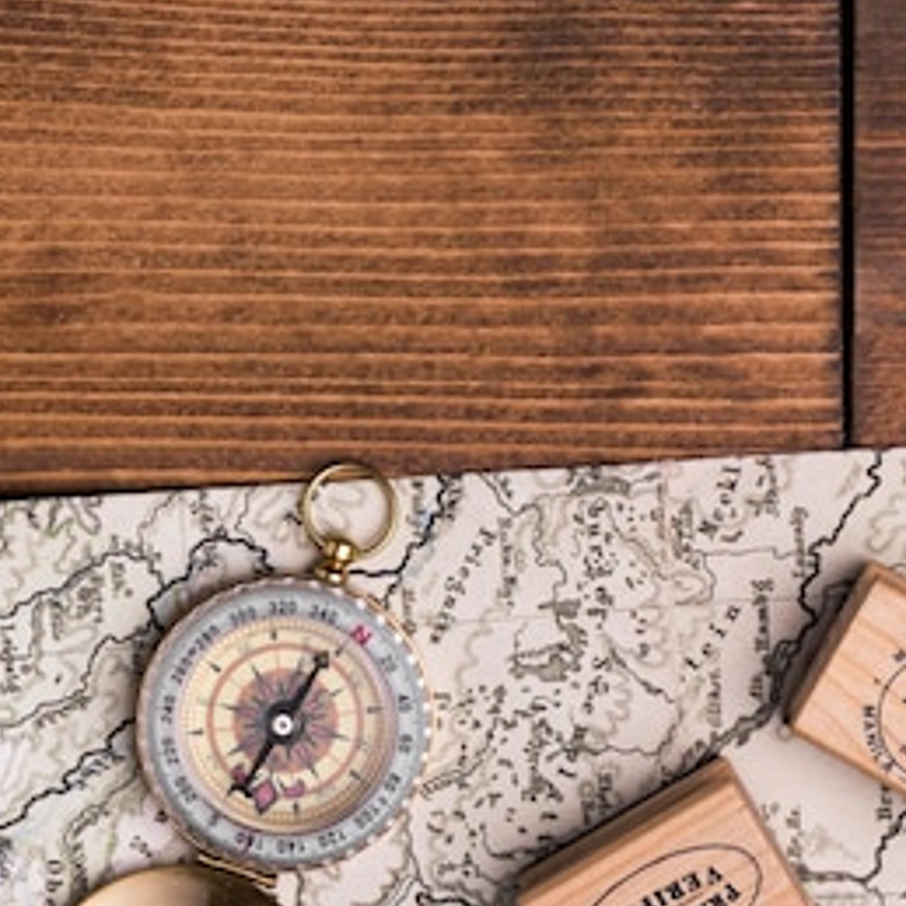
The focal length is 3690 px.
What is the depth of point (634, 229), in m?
0.60
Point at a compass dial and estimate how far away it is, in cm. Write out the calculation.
Location: (281, 722)
Endpoints: (197, 844), (369, 603)
Apparent span = √((369 − 197)² + (844 − 603)²) = 296 px
Real span ≈ 4.7 cm
Distance from the camera = focal length × real span ÷ apparent span = 3690 × 4.7 ÷ 296 = 58.6 cm
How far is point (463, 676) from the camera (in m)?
0.59
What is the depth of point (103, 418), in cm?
59.1
